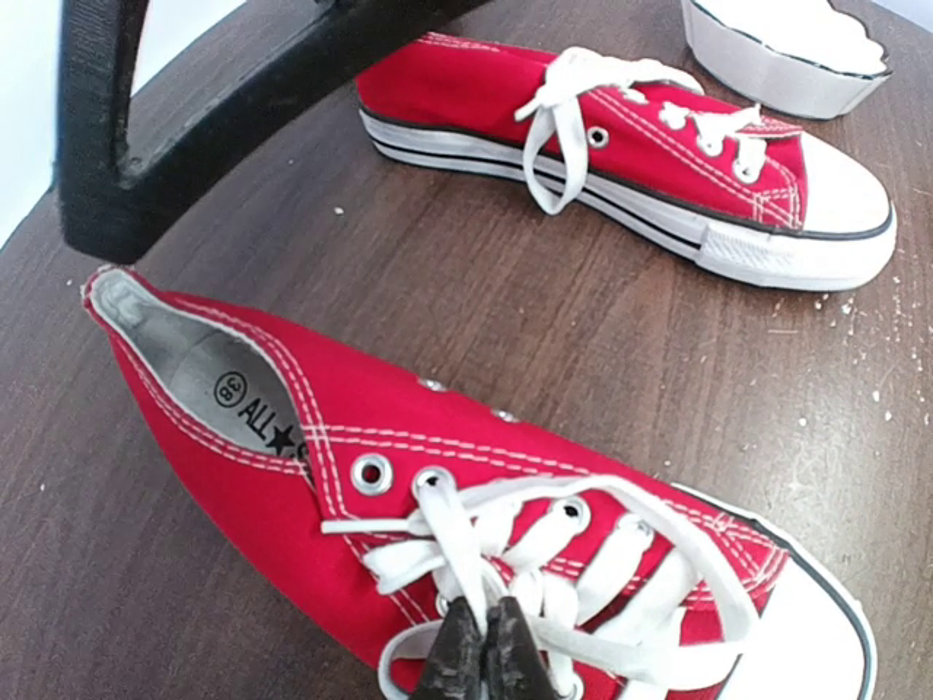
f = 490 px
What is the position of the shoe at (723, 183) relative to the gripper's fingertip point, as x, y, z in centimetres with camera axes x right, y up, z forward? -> (8.4, 11.6, 5.5)
